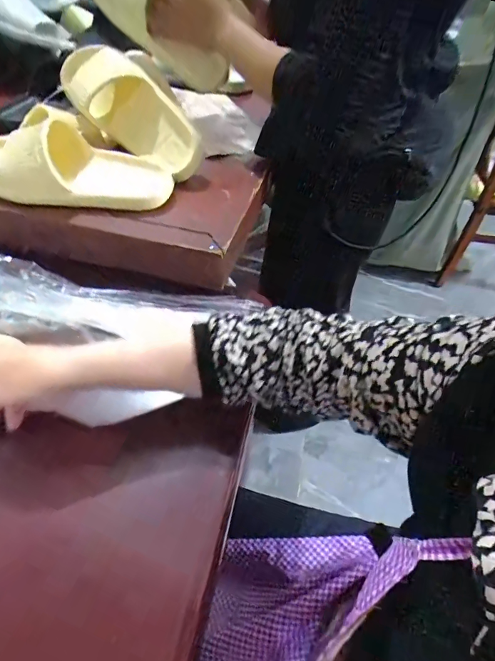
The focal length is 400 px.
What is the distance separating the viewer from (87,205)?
528 mm

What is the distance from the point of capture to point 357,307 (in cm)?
175.1

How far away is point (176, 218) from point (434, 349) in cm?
37.8

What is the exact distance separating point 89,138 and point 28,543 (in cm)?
59.1

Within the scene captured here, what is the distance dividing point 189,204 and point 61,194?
0.542 ft

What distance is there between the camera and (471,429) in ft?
0.965

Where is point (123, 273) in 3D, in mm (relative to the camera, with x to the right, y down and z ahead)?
(-176, -82, 569)

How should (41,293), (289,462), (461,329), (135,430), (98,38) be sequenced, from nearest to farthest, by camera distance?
1. (461,329)
2. (135,430)
3. (41,293)
4. (98,38)
5. (289,462)

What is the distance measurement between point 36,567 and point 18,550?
3.0cm

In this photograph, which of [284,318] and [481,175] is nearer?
[284,318]

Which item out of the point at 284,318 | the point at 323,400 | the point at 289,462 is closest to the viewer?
the point at 323,400

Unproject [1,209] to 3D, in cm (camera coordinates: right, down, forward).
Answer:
(-33.5, -16.4, 54.4)

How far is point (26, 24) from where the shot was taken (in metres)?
0.758

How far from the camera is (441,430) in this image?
303 millimetres

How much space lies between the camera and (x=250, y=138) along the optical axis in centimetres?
71.4

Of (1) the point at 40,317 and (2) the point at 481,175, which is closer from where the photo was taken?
(1) the point at 40,317

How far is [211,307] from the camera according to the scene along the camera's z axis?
52.7 centimetres

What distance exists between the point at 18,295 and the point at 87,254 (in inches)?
4.04

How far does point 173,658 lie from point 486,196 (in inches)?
65.12

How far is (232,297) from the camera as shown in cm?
54.2

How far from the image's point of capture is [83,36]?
3.237 ft

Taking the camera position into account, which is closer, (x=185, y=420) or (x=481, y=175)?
(x=185, y=420)

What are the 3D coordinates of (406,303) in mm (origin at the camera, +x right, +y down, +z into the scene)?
(705, -121, 1768)
